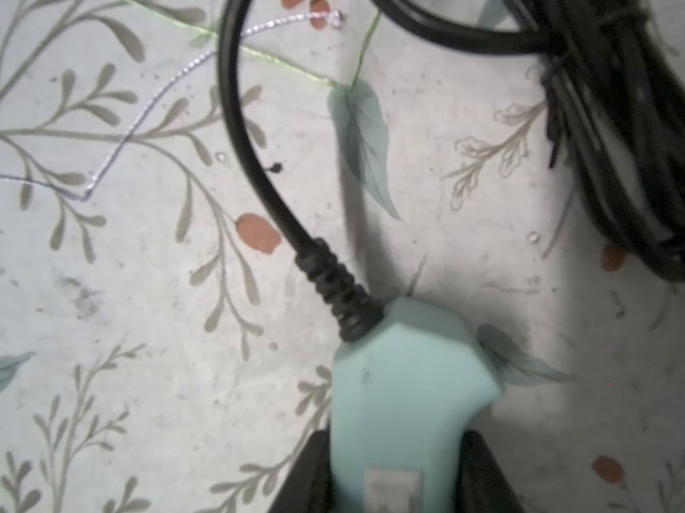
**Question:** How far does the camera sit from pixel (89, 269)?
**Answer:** Approx. 106 millimetres

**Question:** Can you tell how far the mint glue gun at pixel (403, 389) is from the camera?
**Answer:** Approx. 72 millimetres

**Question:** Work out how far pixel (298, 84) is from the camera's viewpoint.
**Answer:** Approx. 92 millimetres

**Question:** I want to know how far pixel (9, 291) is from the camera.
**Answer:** Approx. 110 millimetres

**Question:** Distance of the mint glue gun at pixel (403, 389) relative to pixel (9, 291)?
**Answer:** Approx. 99 millimetres

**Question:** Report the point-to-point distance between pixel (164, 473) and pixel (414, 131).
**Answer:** Approx. 99 millimetres

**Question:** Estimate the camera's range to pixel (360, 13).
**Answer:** Approx. 87 millimetres

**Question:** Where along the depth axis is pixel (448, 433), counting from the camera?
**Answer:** Approx. 73 millimetres

